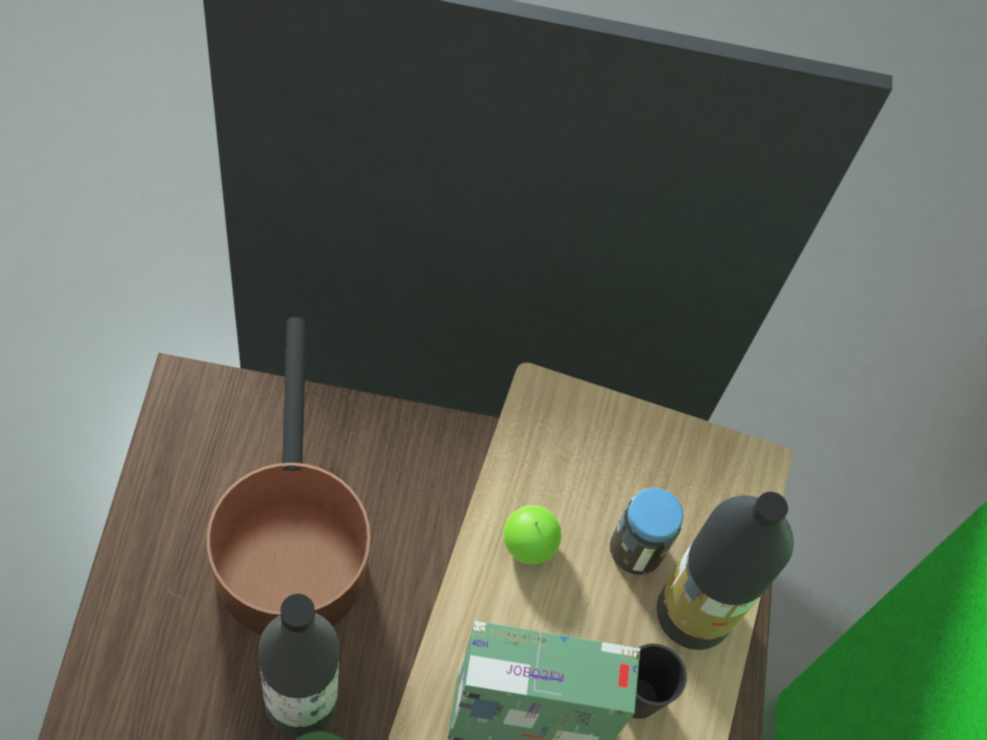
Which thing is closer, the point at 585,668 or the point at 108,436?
the point at 585,668

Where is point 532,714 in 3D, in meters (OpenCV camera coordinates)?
(0.038, 0.333, 1.377)

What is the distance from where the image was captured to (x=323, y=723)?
4.866ft

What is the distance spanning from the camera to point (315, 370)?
2358 mm

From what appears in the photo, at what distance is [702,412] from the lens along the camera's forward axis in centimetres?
227.5

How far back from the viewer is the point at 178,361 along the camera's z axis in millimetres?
1681

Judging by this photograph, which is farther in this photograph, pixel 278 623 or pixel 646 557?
pixel 646 557

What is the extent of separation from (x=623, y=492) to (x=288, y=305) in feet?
2.428

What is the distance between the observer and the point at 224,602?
1527 mm

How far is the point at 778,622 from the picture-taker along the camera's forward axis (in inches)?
100.04

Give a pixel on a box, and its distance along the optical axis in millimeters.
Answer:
(542, 686), 1331 millimeters

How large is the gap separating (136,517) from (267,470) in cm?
17.3

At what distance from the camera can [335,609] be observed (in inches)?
59.11

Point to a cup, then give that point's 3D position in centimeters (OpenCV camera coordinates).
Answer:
[658,679], at (17.8, 33.3, 153.4)

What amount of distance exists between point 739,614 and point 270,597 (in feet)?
1.658

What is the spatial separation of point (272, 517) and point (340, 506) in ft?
0.268

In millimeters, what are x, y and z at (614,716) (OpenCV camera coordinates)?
(115, 328, 1346)

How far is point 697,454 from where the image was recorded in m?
1.696

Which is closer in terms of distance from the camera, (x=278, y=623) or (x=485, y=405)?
(x=278, y=623)
